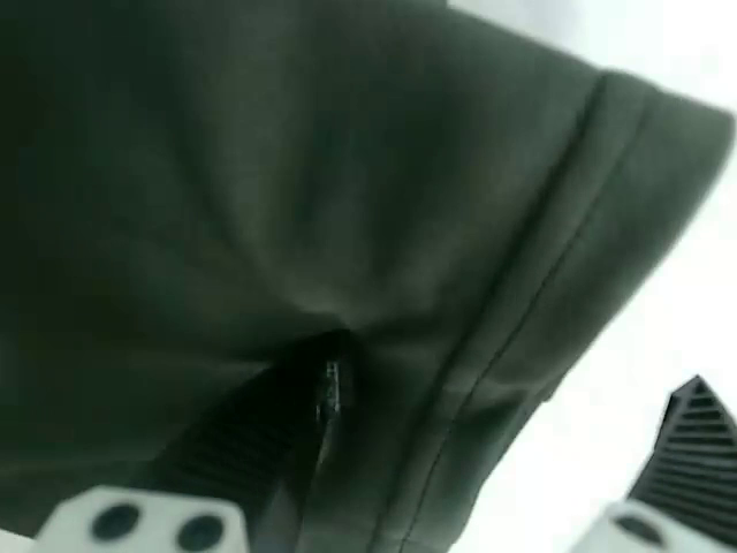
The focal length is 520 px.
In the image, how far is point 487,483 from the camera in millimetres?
155

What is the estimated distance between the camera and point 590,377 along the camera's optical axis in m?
0.132

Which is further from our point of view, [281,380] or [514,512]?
[514,512]

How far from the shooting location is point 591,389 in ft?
0.439

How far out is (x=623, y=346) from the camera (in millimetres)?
126

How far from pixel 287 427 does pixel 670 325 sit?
9.1cm

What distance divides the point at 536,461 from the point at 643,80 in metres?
0.104

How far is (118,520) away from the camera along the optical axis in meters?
0.072

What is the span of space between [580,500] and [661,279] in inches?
3.08

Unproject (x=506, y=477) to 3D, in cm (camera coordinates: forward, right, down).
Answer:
(15.3, 3.7, 5.9)

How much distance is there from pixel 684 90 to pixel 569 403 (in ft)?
0.260

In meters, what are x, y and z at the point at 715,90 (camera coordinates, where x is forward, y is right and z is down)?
(0.096, 0.062, -0.034)

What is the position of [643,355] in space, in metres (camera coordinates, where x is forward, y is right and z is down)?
(0.127, 0.064, 0.019)

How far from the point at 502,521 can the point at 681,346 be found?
0.258 feet

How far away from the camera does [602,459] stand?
0.147m

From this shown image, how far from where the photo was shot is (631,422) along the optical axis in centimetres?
13.9

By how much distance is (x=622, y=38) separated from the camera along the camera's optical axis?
0.092 m

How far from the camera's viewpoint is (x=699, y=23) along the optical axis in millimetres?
90

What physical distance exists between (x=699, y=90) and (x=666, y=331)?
55mm
